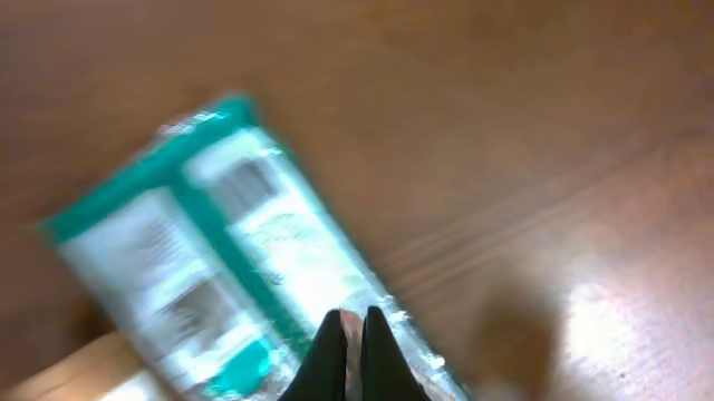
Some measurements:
1. Distance between the spot at pixel (582, 233) and the spot at pixel (106, 331) please
Measure in cm.
34.8 cm
2. Distance between the spot at pixel (304, 107) and the spot at pixel (626, 241) please
Measure in cm.
27.9 cm
3. Distance between the spot at pixel (128, 39) and the spot at pixel (585, 294) please
Measure in cm.
38.1 cm
